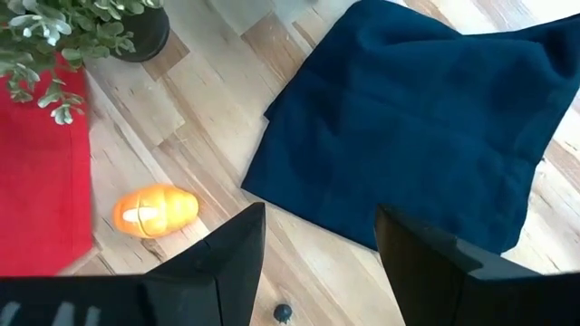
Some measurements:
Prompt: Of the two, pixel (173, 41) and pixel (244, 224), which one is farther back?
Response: Pixel (173, 41), I'd say.

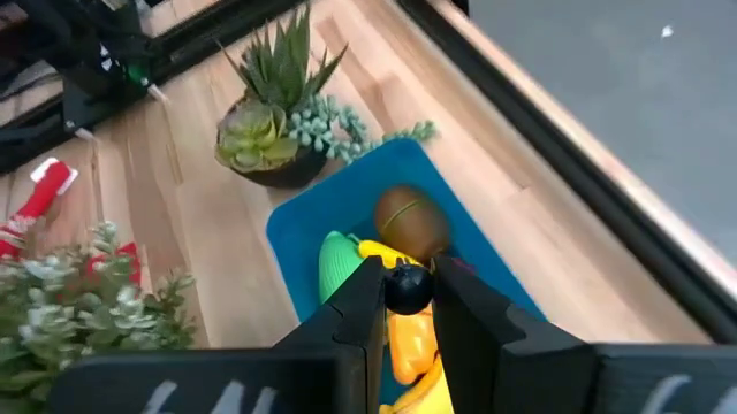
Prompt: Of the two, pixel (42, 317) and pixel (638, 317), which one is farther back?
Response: Pixel (638, 317), I'd say.

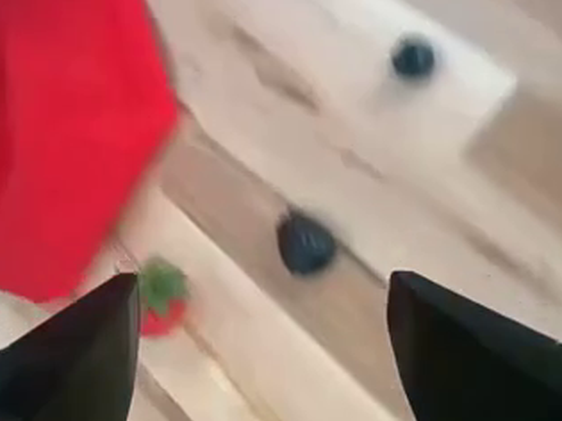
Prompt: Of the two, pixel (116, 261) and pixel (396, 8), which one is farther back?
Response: Pixel (116, 261), I'd say.

